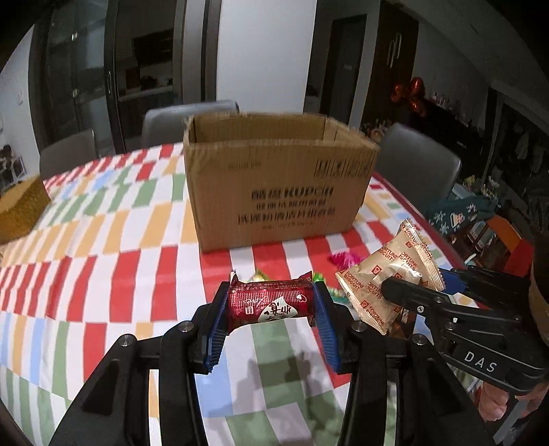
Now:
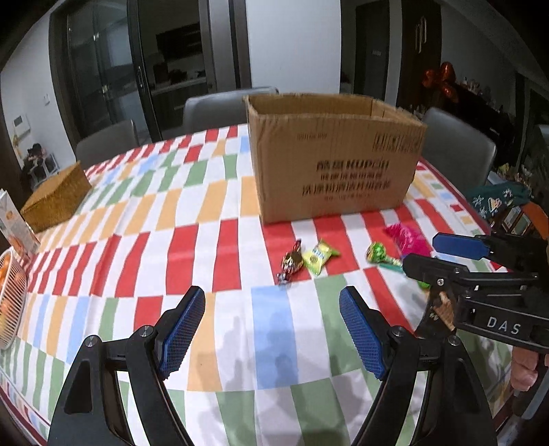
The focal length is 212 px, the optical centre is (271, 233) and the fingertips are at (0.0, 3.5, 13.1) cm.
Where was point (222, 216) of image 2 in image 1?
[163, 242]
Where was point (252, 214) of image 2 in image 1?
[192, 241]
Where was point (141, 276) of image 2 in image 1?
[89, 301]
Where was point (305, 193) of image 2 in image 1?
[241, 222]
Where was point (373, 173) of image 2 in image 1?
[315, 200]
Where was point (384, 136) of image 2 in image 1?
[328, 161]
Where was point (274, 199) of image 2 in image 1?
[209, 229]
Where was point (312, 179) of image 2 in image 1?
[248, 209]
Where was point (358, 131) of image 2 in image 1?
[296, 158]
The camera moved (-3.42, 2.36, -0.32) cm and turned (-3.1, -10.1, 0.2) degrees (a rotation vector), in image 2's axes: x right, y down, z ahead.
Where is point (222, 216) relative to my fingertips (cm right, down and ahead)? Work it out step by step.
Same point in image 1: (163, 242)
Lens distortion: too large to triangulate
Depth ≈ 31.4 cm
Right of the camera ≈ -7.5 cm
Down from the camera ≈ -2.6 cm
Offset = (right, down, depth) − fingertips = (-7.5, -2.6, 31.4) − (0.0, 3.5, 13.1) = (-7.5, -6.1, 18.3) cm
Between the fingers? no
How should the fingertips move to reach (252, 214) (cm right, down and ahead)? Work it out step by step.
Same point in image 1: (192, 241)
Lens distortion: too large to triangulate
Depth ≈ 31.2 cm
Right of the camera = (x − centre x) × depth ÷ focal length = (252 − 271) × 31.2 ÷ 212 = -2.8 cm
Down from the camera = (y − centre y) × depth ÷ focal length = (214 − 233) × 31.2 ÷ 212 = -2.8 cm
Offset = (right, down, depth) − fingertips = (-2.8, -2.8, 31.2) − (0.0, 3.5, 13.1) = (-2.8, -6.3, 18.1) cm
Between the fingers? no
